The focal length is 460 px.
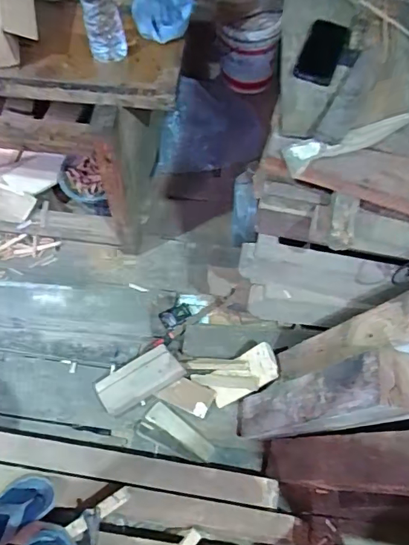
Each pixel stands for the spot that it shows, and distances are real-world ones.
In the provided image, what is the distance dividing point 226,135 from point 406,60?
0.852 metres

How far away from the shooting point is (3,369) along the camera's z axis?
4.519 ft

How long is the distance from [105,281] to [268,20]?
0.999 m

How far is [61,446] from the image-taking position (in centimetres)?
113.8

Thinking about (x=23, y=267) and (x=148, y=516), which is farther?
(x=23, y=267)

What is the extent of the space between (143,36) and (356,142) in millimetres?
737

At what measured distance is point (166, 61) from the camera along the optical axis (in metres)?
1.279

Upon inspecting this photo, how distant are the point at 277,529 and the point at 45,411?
0.736 metres

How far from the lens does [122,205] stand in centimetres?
144.4

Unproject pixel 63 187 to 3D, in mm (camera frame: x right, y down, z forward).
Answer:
(-459, -261, 1600)

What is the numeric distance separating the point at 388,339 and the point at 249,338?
1.662 ft

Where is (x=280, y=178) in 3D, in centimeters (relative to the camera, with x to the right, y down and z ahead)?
(15.2, -17.7, 97.1)

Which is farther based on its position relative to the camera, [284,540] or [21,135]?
[21,135]

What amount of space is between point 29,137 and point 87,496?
35.27 inches

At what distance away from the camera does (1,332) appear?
1.427 meters

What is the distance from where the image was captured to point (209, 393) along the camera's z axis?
4.301ft

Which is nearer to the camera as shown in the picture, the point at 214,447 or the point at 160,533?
the point at 160,533

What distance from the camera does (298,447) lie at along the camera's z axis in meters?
1.092

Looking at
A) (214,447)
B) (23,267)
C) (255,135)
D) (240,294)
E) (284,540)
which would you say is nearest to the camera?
(284,540)

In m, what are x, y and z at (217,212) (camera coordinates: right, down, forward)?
(0.048, -0.197, 1.704)

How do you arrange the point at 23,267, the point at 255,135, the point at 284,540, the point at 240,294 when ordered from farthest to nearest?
the point at 255,135 > the point at 23,267 > the point at 240,294 > the point at 284,540

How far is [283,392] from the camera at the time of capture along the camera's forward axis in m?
1.131

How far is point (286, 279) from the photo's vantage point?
3.613ft
